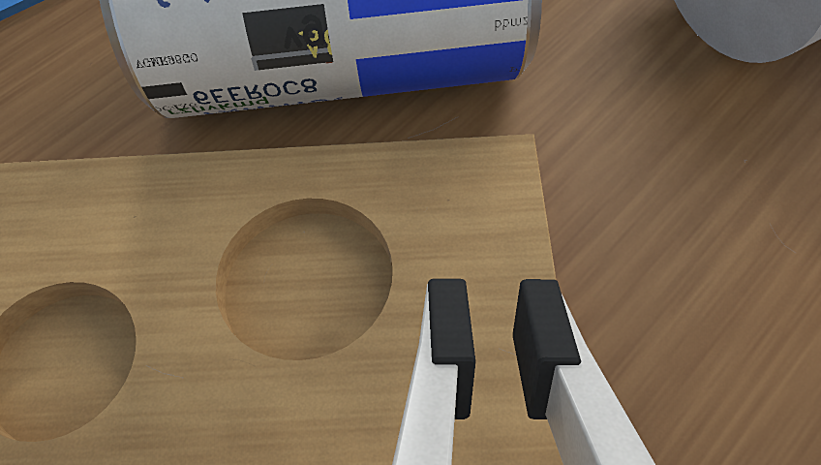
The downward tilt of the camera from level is 62 degrees.
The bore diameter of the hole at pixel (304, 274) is 5 cm.
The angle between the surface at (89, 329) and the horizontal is 0 degrees.
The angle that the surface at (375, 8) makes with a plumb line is 32 degrees.
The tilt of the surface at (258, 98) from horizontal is 73 degrees.
